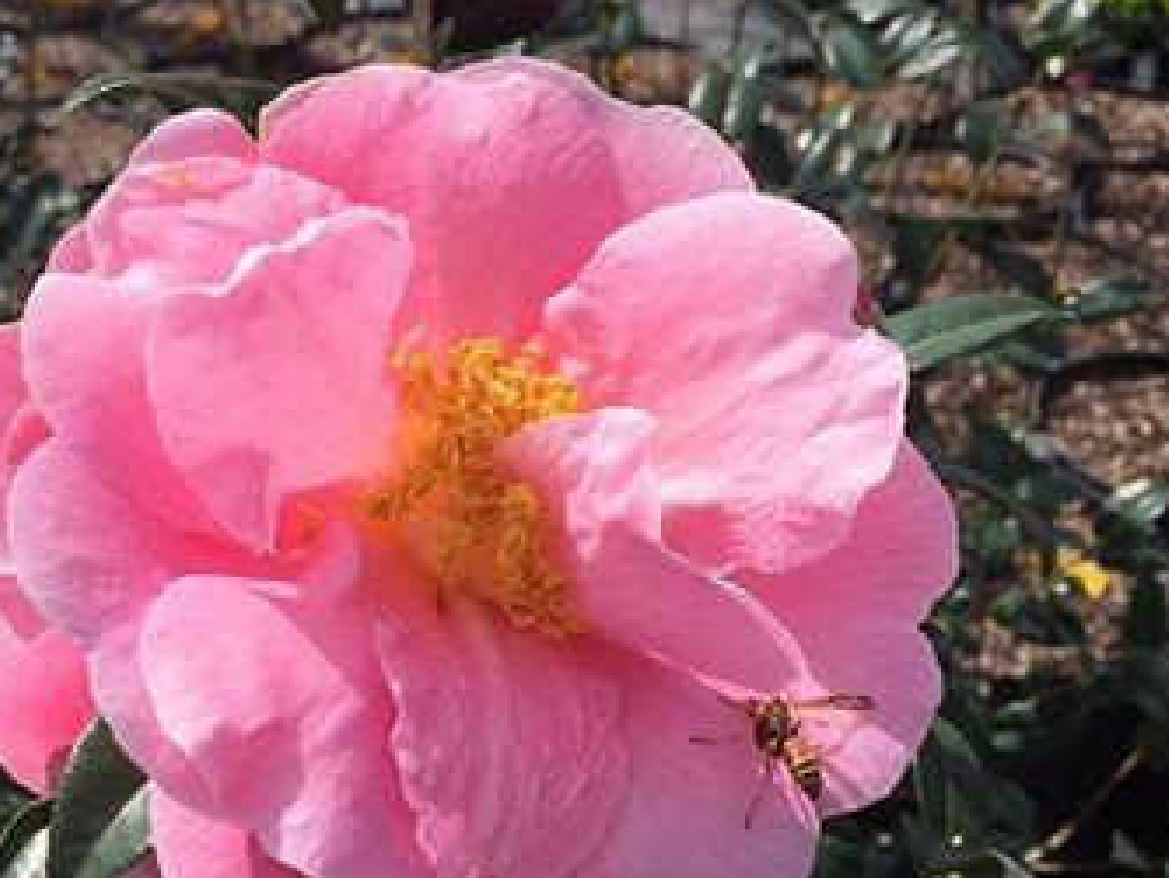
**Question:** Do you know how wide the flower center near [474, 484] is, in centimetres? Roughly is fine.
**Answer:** 3 centimetres

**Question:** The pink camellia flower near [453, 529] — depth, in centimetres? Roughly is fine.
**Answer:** 37 centimetres

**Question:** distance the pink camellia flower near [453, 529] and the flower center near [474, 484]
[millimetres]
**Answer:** 6 millimetres

